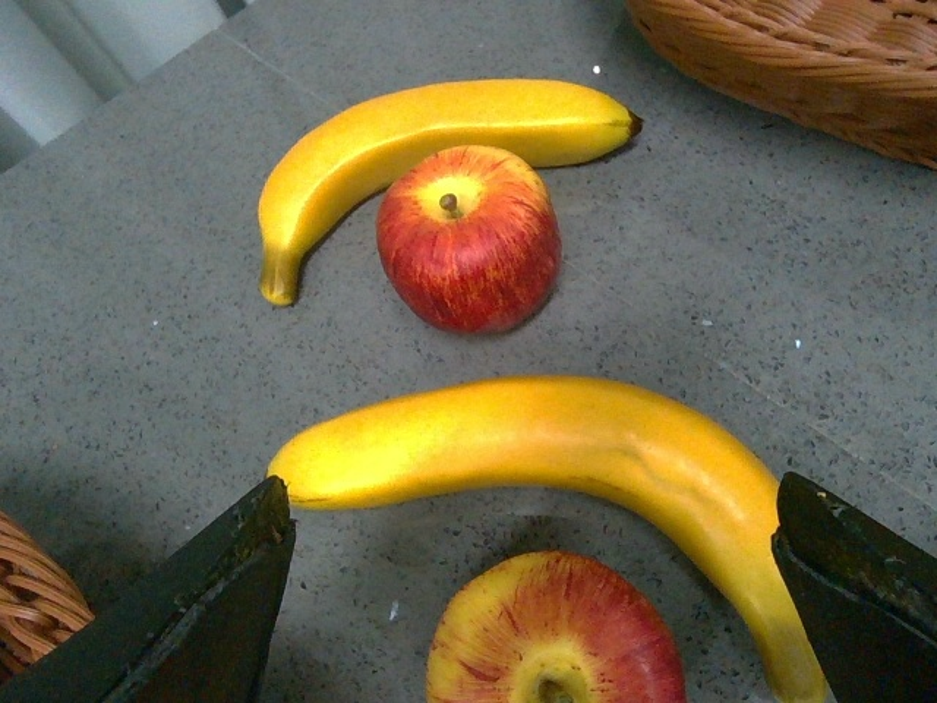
(1) Sorting detections by x ascending, would the wicker basket at (844,66) come after or before an object sitting exactly at the image centre?
(A) after
(B) before
Solution: A
(2) Panning which way, right or left, would be sensible if you want the wicker basket at (844,66) centred in the shot?
(A) right
(B) left
Solution: A
